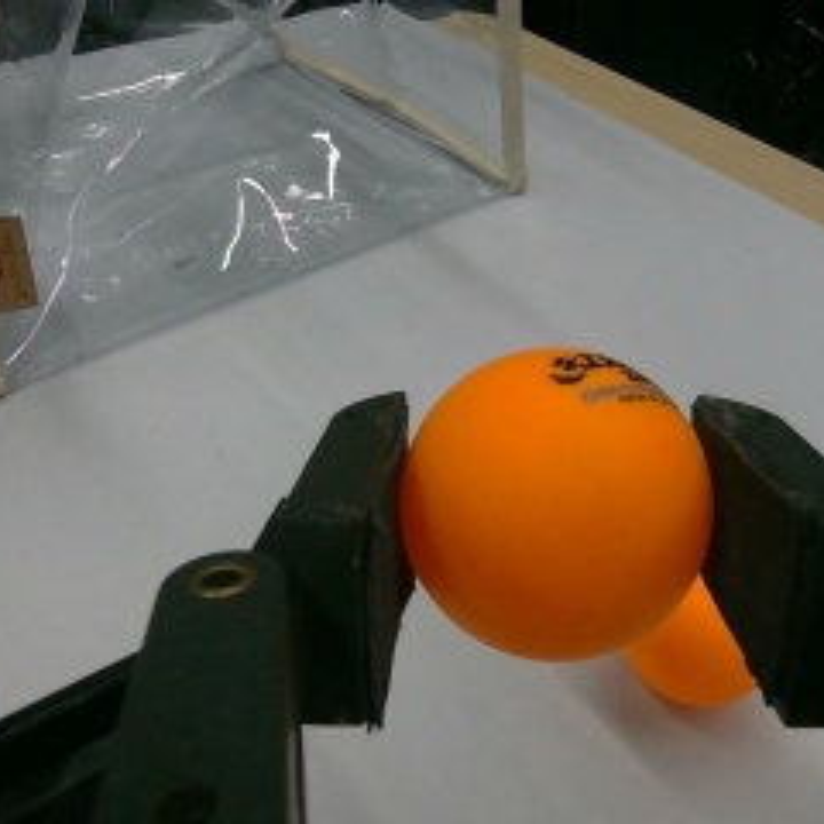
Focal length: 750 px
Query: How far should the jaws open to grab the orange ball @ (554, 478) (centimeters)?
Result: 3.6 cm
